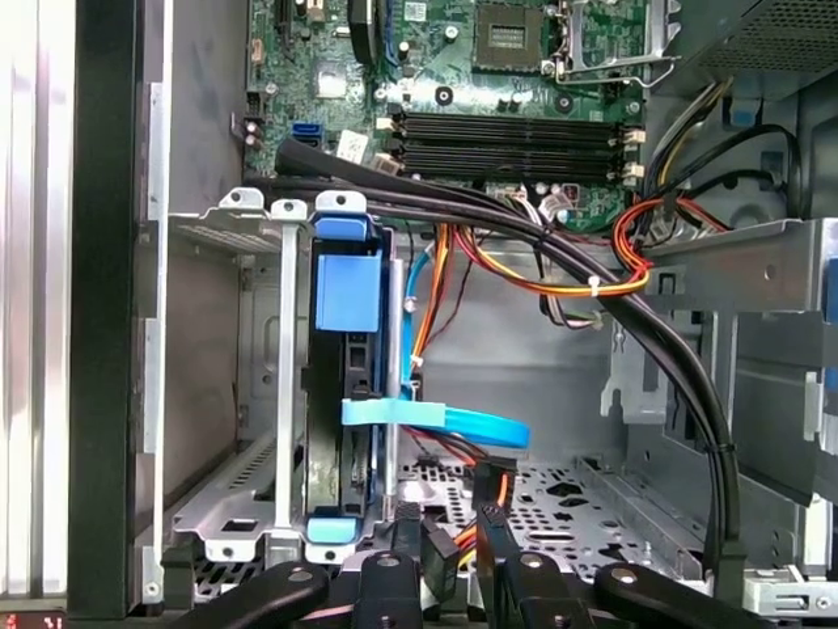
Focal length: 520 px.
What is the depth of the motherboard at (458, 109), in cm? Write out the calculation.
Real span ≈ 24.2 cm
Edges: (248, 101), (642, 117)
Span in the image = √((642 − 248)² + (117 − 101)²) = 394 px
Depth = focal length × real span ÷ span in the image = 520 × 24.2 ÷ 394 = 31.9 cm
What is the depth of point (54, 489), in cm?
33.7
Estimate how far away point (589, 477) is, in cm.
30.6
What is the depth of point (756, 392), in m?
0.22
